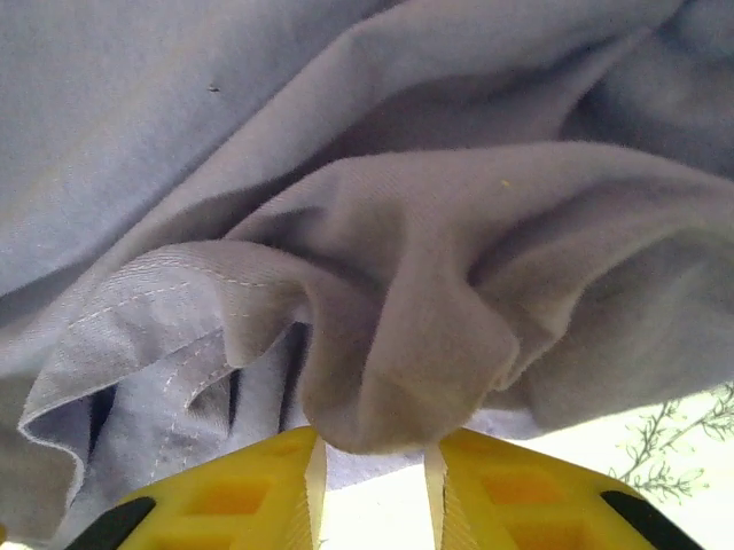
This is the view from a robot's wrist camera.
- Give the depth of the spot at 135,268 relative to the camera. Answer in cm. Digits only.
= 9.5
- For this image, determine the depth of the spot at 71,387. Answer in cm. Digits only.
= 9.9
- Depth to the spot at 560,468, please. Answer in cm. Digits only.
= 7.0
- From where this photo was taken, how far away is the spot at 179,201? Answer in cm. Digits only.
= 10.1
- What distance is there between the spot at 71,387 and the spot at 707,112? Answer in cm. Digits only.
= 14.7
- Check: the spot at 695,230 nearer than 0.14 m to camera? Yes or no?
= yes
